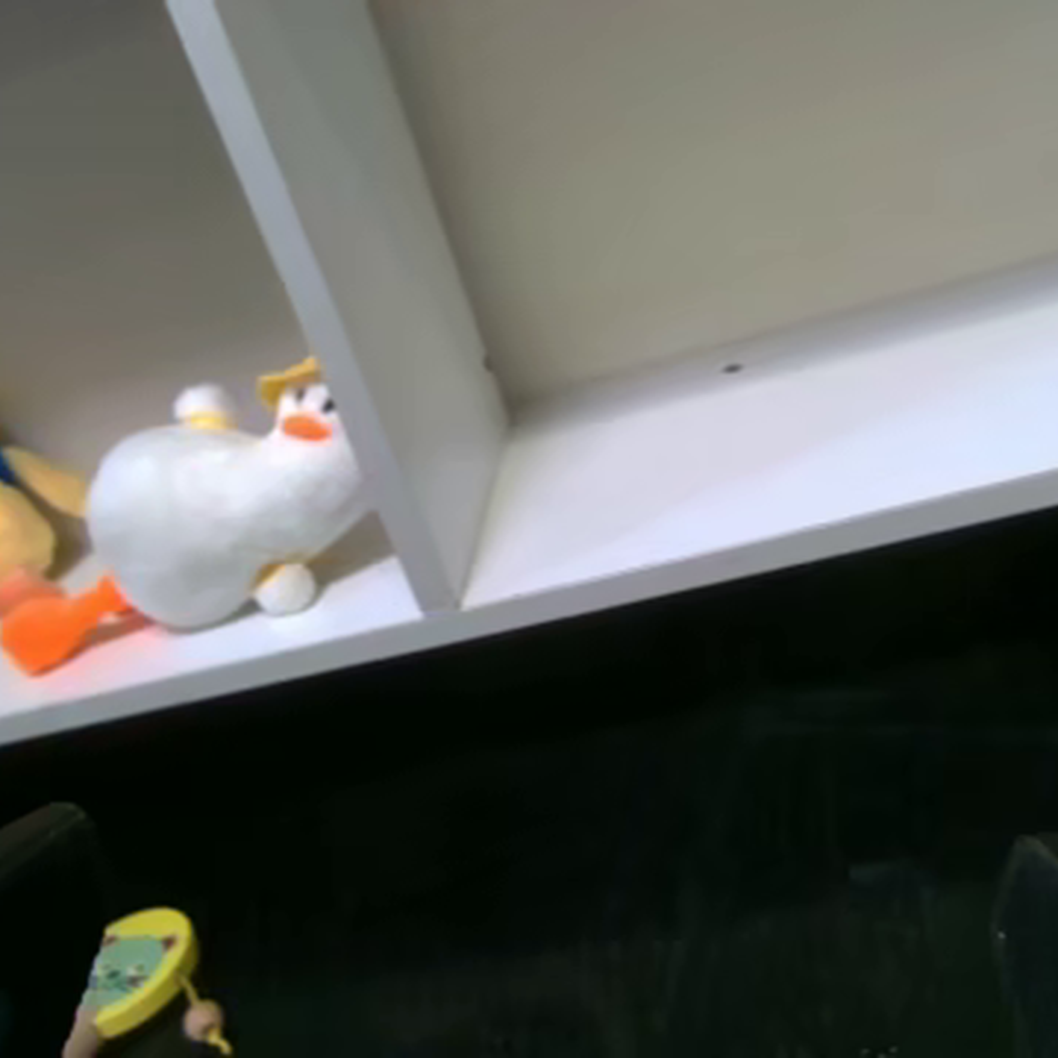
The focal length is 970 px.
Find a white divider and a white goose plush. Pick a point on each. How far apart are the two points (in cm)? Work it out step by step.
White divider: at (283, 54), depth ≈ 28.1 cm
White goose plush: at (218, 509), depth ≈ 33.8 cm
Difference in the image plane ≈ 13.8 cm
Depth difference = 33.8 - 28.1 = 5.7 cm
Total distance = sqrt(difference in the image plane^2 + depth difference^2) = sqrt(13.8^2 + 5.7^2) = 14.9 cm
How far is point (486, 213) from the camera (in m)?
0.453
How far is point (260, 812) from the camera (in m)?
0.403
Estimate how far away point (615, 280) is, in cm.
46.9
